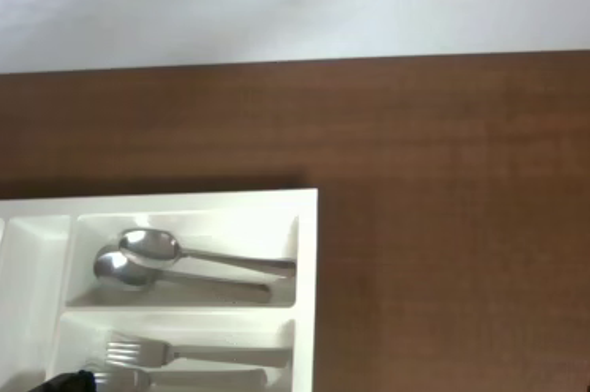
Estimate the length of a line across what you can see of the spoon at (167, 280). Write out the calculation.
Physical size ≈ 17.9 cm
Edge pixels: (94, 262), (256, 303)
Size in the image = √((256 − 94)² + (303 − 262)²) = 167 px
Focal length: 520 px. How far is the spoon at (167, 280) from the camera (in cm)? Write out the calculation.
Depth = focal length × physical size / size in the image = 520 × 17.9 / 167 = 55.7 cm
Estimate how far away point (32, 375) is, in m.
0.542
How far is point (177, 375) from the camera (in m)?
0.515
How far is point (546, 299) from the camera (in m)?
0.483
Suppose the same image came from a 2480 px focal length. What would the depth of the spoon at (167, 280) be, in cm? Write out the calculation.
Depth = focal length × physical size / size in the image = 2480 × 17.9 / 167 = 265.8 cm
